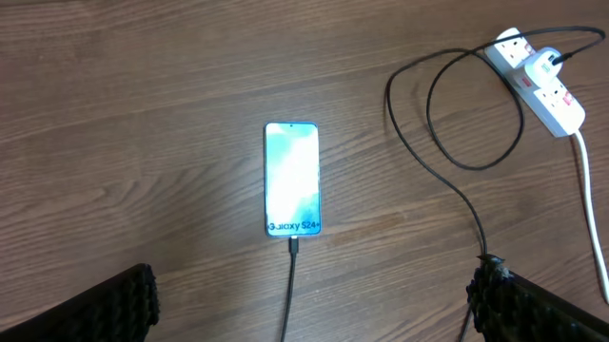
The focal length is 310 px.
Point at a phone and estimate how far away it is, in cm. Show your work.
Position in the image: (292, 194)
Opposite edges: (290, 123), (293, 236)
Apparent size = √((293 - 290)² + (236 - 123)²) = 113 px
Actual size ≈ 15.7 cm
Depth = focal length · actual size / apparent size = 310 · 15.7 / 113 = 43.1 cm
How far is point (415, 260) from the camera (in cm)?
46.1
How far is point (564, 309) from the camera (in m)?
0.068
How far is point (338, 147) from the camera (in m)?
0.457
